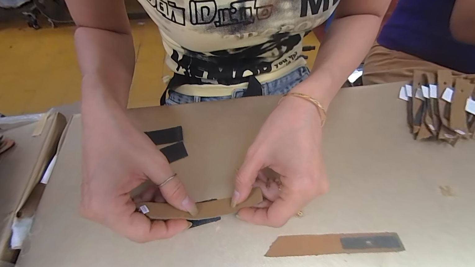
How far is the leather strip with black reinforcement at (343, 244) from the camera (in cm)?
20.1
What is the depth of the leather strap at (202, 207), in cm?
20.5
